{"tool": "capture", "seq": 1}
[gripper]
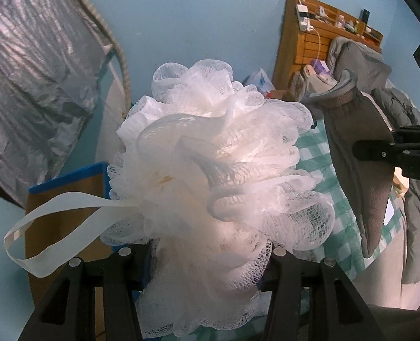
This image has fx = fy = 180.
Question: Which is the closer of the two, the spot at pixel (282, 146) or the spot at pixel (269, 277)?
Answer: the spot at pixel (269, 277)

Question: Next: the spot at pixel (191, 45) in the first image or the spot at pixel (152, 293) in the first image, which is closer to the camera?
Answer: the spot at pixel (152, 293) in the first image

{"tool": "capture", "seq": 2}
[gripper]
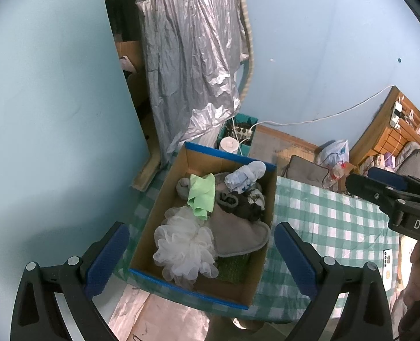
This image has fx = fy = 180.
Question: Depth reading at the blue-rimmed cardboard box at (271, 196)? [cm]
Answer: ~35.8 cm

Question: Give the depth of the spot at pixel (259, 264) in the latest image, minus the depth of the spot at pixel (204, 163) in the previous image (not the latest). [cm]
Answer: 20.4 cm

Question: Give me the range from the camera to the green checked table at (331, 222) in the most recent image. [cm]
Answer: ~41.9 cm

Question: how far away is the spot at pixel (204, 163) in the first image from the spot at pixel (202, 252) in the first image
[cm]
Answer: ~4.1 cm

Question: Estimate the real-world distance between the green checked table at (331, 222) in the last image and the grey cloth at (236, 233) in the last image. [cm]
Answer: ~34.2 cm

